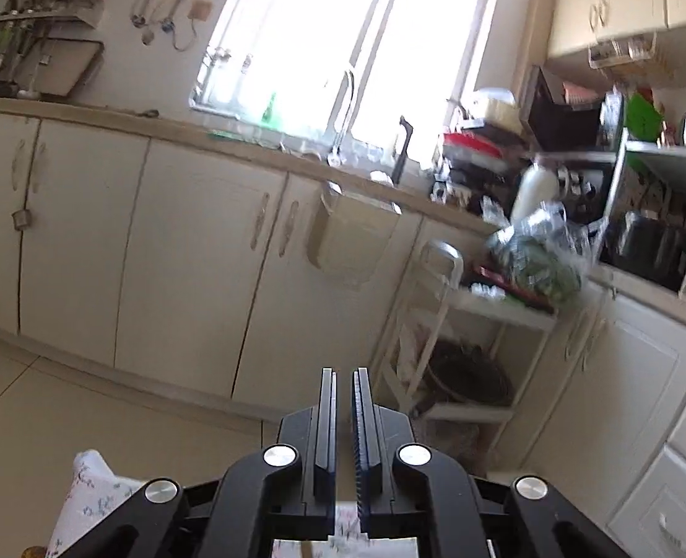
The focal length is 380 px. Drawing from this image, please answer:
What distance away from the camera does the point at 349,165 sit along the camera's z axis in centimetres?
135.8

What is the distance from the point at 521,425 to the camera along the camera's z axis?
90.7 centimetres

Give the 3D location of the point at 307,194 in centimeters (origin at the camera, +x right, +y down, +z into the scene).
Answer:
(-8.8, -20.9, 92.5)

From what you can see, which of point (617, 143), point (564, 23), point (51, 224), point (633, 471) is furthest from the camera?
point (564, 23)

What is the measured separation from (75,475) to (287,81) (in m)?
1.480

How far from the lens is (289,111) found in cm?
140.1

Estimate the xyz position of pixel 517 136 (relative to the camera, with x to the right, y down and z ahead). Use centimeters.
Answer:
(65.3, -53.3, 125.2)

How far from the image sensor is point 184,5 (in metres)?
1.138

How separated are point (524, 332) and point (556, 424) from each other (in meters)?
0.288

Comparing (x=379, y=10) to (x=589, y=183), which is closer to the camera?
(x=589, y=183)

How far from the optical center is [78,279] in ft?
2.870

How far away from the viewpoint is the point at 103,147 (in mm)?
797

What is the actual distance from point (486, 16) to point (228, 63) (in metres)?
1.197

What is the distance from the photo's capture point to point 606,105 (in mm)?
1042

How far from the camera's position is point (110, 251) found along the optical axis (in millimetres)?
874

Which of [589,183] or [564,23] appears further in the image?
[564,23]

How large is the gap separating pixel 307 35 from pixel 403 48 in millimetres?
424

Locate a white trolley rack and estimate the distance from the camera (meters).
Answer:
[465, 328], 1.051 meters
